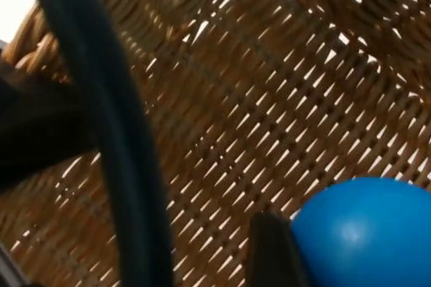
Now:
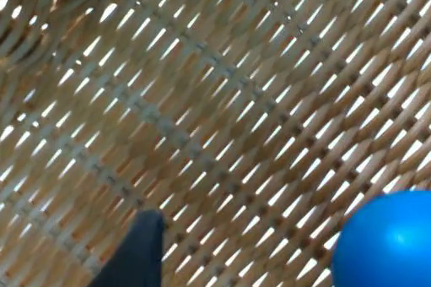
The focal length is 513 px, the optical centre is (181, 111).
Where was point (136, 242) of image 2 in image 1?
on the gripper
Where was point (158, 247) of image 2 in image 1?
on the gripper
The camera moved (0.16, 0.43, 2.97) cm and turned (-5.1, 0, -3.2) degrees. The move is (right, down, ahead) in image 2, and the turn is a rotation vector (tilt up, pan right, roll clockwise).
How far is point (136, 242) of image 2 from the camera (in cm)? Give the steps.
Match in image 1: it moves with the camera, so can't triangulate
Estimated depth ≈ 9.9 cm
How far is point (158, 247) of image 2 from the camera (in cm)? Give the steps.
Match in image 1: it moves with the camera, so can't triangulate
Estimated depth ≈ 10.1 cm
